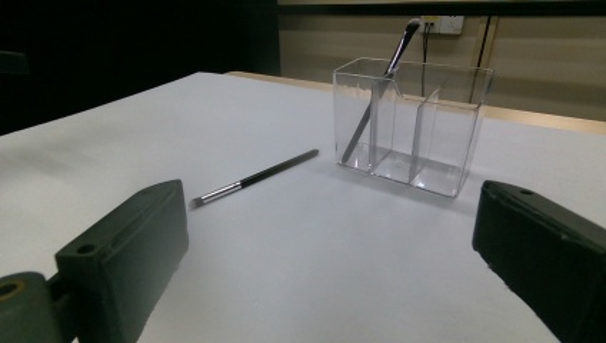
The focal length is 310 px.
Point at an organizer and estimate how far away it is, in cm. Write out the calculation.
Pixel: (409, 112)
Opposite edges: (334, 99), (477, 135)
Size in pixels = sqrt((477 - 334)^2 + (135 - 99)^2) = 147 px
True size: about 12.8 cm
Depth = focal length * true size / size in pixels = 310 * 12.8 / 147 = 27.0 cm
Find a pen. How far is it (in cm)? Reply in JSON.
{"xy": [199, 202], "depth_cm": 29.4}
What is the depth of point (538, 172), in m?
0.301
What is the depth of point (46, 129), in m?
0.491
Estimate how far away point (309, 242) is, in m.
0.245
